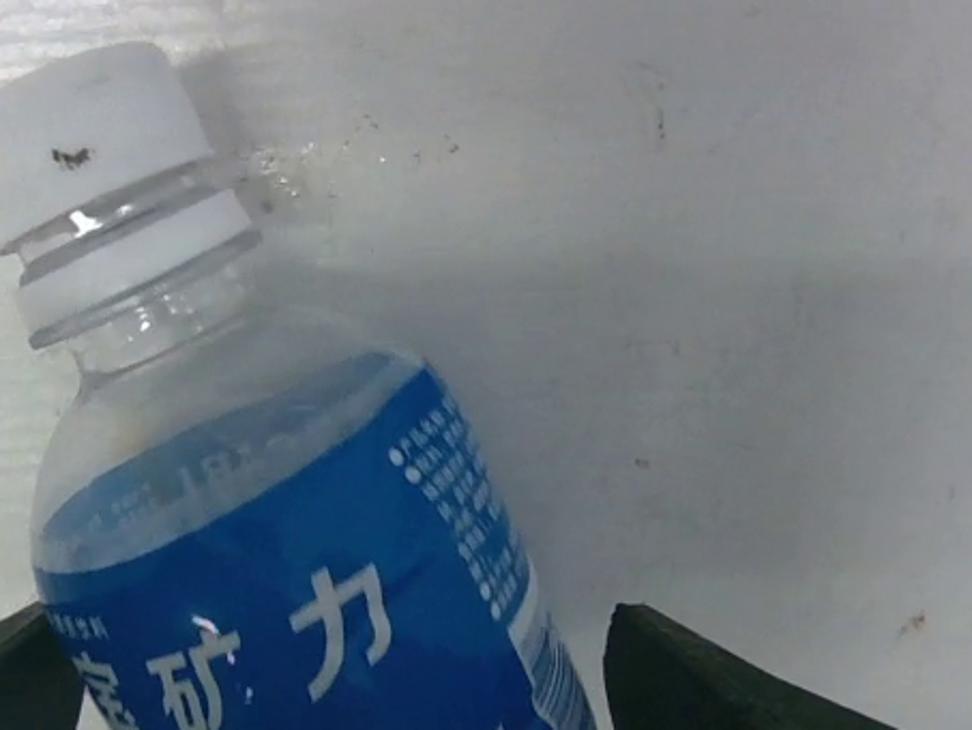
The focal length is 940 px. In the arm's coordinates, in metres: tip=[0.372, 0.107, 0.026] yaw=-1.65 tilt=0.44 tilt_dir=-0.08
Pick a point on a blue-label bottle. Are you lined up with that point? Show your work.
Blue-label bottle: pixel (318, 713)
Where the gripper would land: (343, 610)
Error right in the image ≈ -0.002 m
Error up in the image ≈ 0.012 m (measured in the arm's xy plane; from this camera angle, the point appears below the landing spot)
Image right, in the arm's axes = (cos(yaw), sin(yaw)) = (cos(-1.65), sin(-1.65)) = (-0.079, -0.997)
Image up, in the arm's axes = (-sin(yaw), cos(yaw)) = (0.997, -0.079)
Move = error right * image right + error up * image up = -0.002 * (-0.079, -0.997) + 0.012 * (0.997, -0.079) = (0.012, 0.001) m
Goal = tip + move = (0.372, 0.107) + (0.012, 0.001) = (0.384, 0.108) m
Length of the move = sqrt(0.012^2 + 0.001^2) = 0.012 m
Lined up (within 0.02 m)? 0.012 < 0.02, so yes
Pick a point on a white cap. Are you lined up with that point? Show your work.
White cap: pixel (71, 138)
Where the gripper would land: (343, 610)
Error right in the image ≈ -0.034 m
Error up in the image ≈ 0.071 m
Image right, in the arm's axes = (cos(yaw), sin(yaw)) = (cos(-1.65), sin(-1.65)) = (-0.079, -0.997)
Image up, in the arm's axes = (-sin(yaw), cos(yaw)) = (0.997, -0.079)
Move = error right * image right + error up * image up = -0.034 * (-0.079, -0.997) + 0.071 * (0.997, -0.079) = (0.073, 0.028) m
Goal = tip + move = (0.372, 0.107) + (0.073, 0.028) = (0.445, 0.135) m
Length of the move = sqrt(0.073^2 + 0.028^2) = 0.078 m
Lined up (within 0.02 m)? 0.078 >= 0.02, so no
